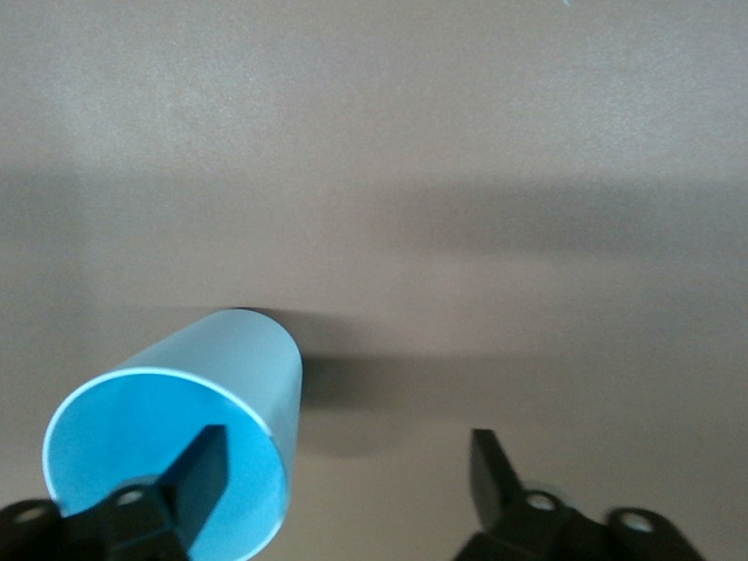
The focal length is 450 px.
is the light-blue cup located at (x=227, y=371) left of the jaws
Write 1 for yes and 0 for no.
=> 1
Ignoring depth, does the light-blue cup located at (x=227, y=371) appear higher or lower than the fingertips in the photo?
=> higher
